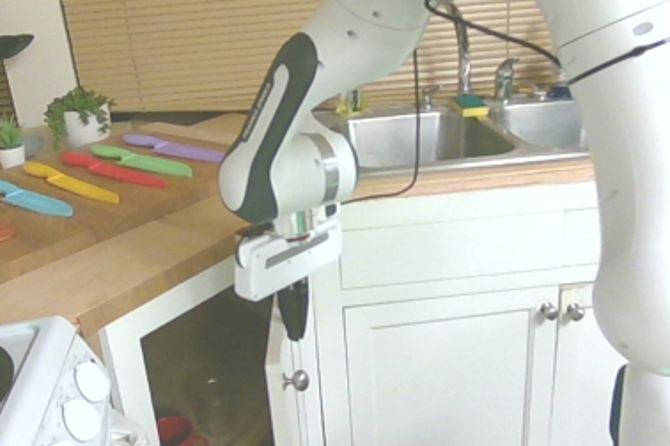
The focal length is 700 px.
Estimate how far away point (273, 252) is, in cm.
97.2
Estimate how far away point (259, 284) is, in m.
0.955
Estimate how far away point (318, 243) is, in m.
1.040
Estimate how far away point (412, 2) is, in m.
0.675
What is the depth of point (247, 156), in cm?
81.3
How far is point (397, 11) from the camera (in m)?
0.679
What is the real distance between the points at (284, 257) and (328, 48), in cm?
36.4
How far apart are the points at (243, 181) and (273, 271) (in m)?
0.196
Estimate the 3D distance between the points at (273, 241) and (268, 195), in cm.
15.7
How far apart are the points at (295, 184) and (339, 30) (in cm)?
20.7
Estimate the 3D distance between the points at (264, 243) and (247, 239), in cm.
2.5
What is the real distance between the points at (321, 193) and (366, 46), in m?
0.222
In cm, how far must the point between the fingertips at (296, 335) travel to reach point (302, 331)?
1.3
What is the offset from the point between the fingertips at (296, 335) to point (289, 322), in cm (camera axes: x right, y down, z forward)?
-1.0, -2.2, -1.7
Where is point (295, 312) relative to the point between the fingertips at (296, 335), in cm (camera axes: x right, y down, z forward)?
-0.2, -3.9, -2.6
